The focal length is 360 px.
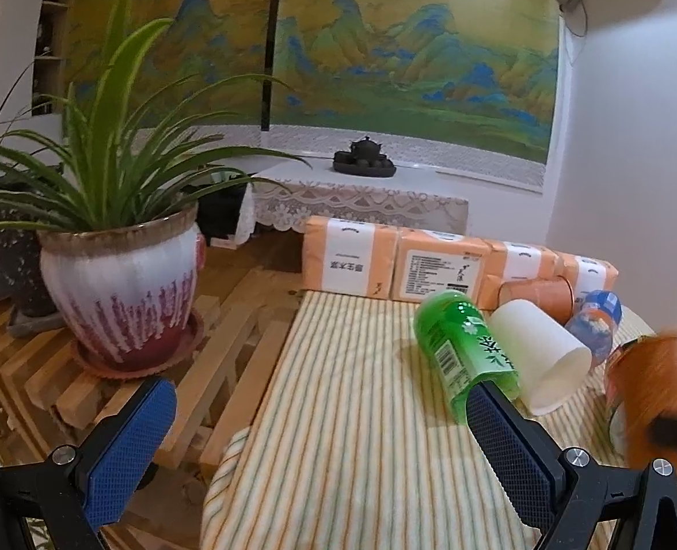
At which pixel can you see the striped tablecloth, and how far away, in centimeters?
[349, 458], 21.9 centimeters

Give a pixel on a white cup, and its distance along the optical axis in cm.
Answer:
[542, 360], 24.3 cm

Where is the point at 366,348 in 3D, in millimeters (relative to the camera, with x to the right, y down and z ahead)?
(28, 71, 341)

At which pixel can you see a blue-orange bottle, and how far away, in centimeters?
(597, 320), 30.9 centimeters

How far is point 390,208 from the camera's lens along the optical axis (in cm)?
107.1

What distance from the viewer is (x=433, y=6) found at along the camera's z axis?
4.312 ft

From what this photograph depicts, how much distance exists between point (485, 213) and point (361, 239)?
154.9 centimetres

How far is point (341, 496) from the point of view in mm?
191

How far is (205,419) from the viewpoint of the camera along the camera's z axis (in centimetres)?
27.2

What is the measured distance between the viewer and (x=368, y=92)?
61.13 inches

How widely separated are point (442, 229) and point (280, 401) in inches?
35.96

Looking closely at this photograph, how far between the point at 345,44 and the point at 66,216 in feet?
5.397

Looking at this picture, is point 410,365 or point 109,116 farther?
point 410,365

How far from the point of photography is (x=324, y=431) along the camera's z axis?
24.1 centimetres

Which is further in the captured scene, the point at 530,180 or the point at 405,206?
the point at 530,180

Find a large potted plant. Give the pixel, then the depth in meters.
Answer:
(125, 285), 0.227 meters

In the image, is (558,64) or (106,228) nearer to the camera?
(106,228)

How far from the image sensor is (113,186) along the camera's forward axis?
242 mm

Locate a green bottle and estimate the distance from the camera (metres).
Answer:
[464,349], 0.258 metres

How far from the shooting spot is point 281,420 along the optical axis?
0.807 feet

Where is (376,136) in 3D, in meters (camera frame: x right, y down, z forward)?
(0.190, -0.679, 1.641)

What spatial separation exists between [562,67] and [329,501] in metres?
2.057
